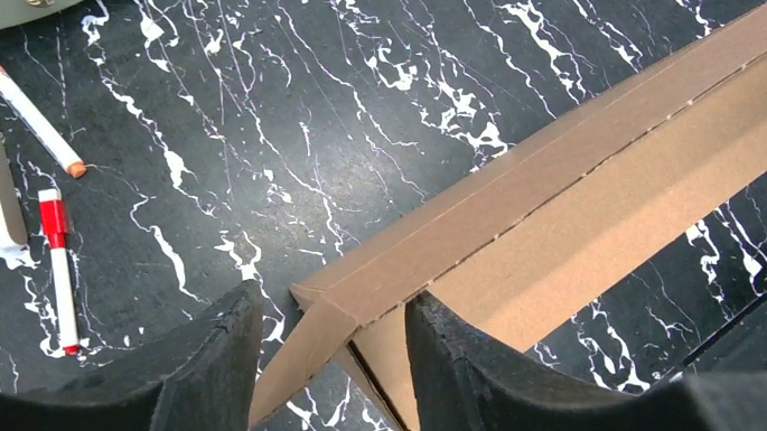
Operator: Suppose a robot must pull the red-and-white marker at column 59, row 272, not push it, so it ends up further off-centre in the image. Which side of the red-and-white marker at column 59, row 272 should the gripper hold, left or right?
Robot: Left.
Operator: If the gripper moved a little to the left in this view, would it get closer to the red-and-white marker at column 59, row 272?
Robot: Yes.
